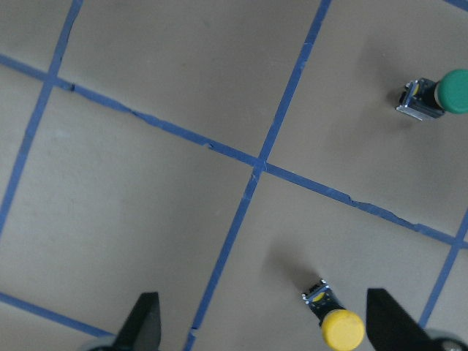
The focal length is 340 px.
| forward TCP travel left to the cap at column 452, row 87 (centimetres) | 14.2 |
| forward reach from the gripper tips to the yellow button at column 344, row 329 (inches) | 5.2 |
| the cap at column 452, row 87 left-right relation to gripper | right |
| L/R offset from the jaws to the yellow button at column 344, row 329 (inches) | right by 3.3 |
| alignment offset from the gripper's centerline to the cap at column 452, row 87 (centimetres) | right by 17.2 and up by 11.8 |
